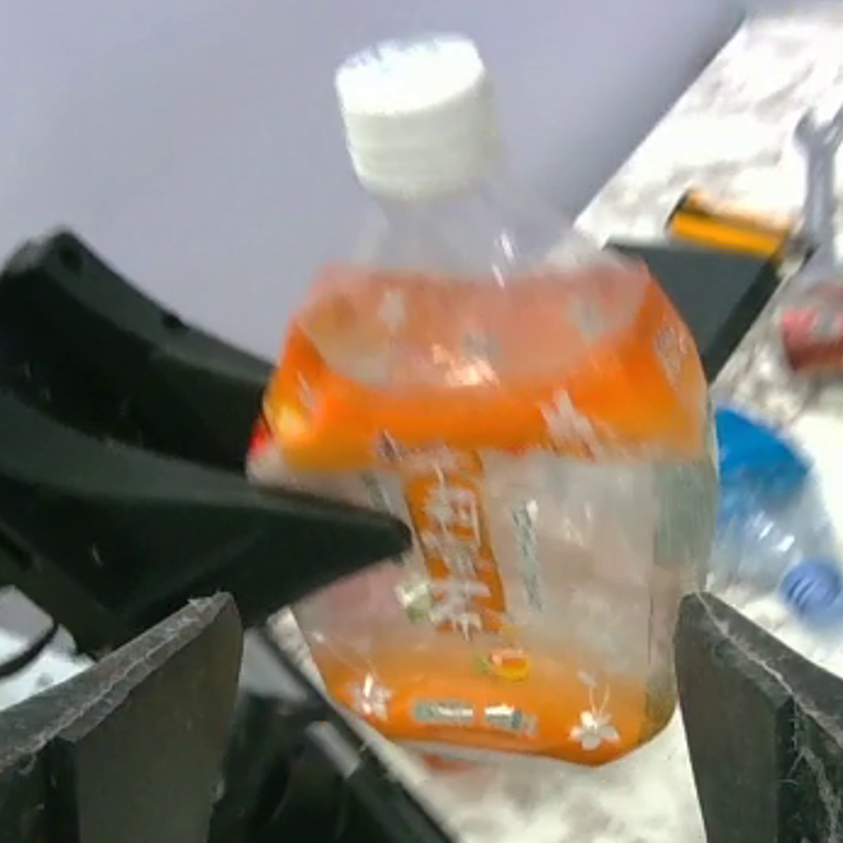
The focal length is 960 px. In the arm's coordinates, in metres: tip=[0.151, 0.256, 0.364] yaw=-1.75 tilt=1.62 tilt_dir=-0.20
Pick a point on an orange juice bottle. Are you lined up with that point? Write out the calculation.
Orange juice bottle: pixel (490, 378)
Where the gripper would land if it went straight down: below the picture
Gap right in the picture ≈ 0.003 m
Gap up in the picture ≈ 0.063 m
Picture right, in the arm's axes = (cos(yaw), sin(yaw)) = (cos(-1.75), sin(-1.75)) = (-0.178, -0.984)
Picture up, in the arm's axes = (-sin(yaw), cos(yaw)) = (0.984, -0.178)
Move = gap right · picture right + gap up · picture up = 0.003 · (-0.178, -0.984) + 0.063 · (0.984, -0.178) = (0.061, -0.014) m
New position = tip + move = (0.151, 0.256) + (0.061, -0.014) = (0.212, 0.242) m
Distance to move = √(0.061² + (-0.014)²) = 0.063 m
Lined up (within 0.02 m)? 0.063 ≥ 0.02, so no
